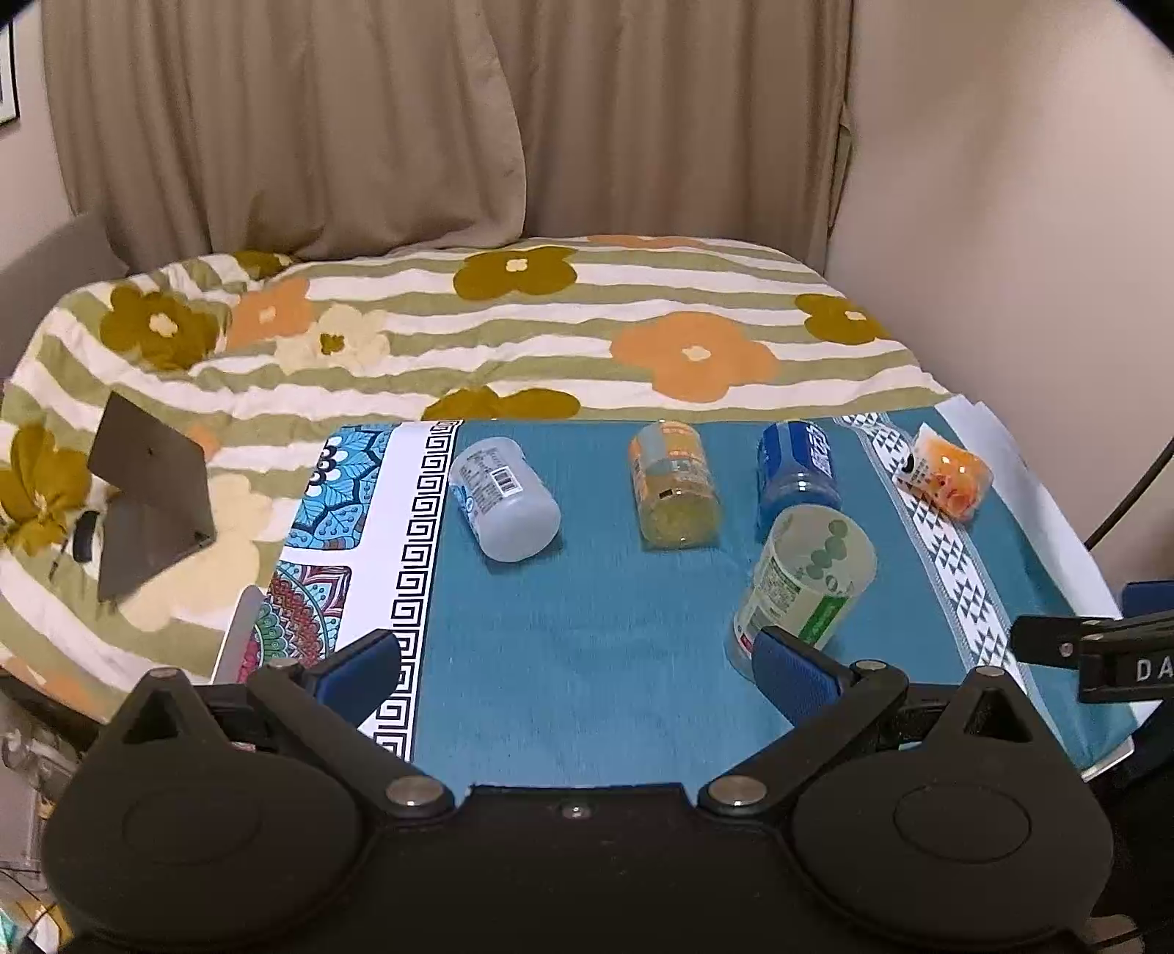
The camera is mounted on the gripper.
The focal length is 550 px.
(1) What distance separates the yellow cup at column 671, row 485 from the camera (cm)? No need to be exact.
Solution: 36 centimetres from the camera.
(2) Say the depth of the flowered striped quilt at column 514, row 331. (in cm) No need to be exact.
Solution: Depth: 95 centimetres.
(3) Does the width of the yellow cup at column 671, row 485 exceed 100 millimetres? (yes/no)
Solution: No
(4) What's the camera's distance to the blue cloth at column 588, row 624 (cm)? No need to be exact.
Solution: Looks like 36 centimetres.
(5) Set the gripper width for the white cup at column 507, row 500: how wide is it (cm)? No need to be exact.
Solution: Best guess: 6 centimetres.
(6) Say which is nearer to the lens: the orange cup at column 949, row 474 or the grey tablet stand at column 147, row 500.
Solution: The orange cup is nearer.
